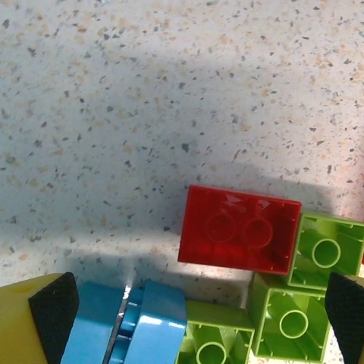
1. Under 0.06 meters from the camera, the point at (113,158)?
No.
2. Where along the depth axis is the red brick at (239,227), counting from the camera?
0.124 meters.
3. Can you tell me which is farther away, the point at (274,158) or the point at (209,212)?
The point at (274,158).
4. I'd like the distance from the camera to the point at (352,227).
0.127 meters.
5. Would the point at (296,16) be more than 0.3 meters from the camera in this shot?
No.
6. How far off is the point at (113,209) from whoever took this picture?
0.141 meters.
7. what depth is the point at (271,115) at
0.141 meters.
